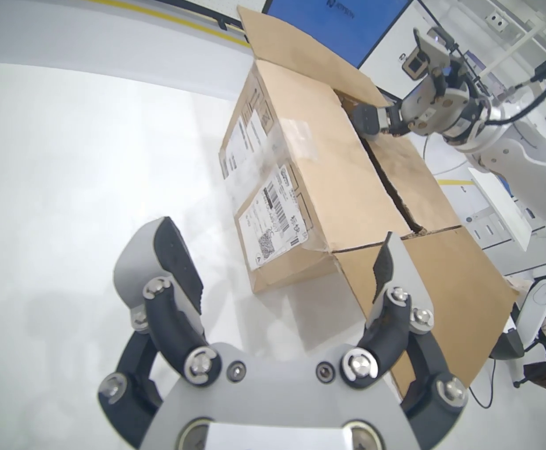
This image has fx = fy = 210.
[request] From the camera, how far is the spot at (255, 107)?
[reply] 23.3 cm
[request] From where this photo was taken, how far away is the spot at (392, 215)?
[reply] 21.6 cm
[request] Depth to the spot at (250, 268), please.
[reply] 27.5 cm
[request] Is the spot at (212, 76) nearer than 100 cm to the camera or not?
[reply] No
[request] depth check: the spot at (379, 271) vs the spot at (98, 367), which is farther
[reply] The spot at (98, 367)
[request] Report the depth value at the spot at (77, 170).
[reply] 24.6 cm
